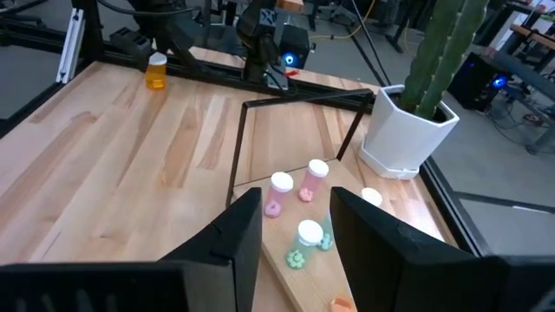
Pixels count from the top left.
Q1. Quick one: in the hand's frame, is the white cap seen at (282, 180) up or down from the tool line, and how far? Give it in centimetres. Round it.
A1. down 9

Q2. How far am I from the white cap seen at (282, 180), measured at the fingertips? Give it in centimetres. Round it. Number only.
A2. 22

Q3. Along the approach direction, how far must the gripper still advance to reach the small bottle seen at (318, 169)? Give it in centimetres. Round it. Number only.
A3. 23

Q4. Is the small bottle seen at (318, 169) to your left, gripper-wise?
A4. nope

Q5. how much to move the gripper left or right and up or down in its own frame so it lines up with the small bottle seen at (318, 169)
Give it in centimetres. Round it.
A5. right 4, down 9

